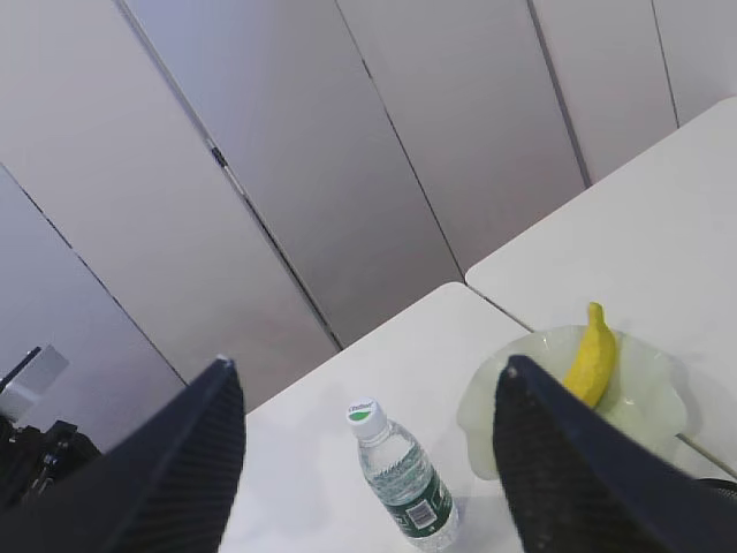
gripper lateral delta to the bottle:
Right 4.1 cm
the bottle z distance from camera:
52.1 cm
